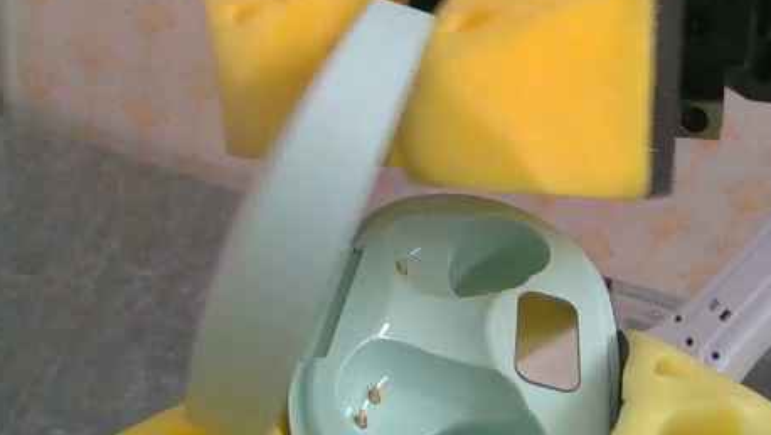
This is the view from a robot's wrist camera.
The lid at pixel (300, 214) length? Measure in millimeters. About 50 mm.
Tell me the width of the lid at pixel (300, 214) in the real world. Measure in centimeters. About 1.0 cm across.
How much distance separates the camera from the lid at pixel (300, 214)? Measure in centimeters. It's about 6.0 cm away.
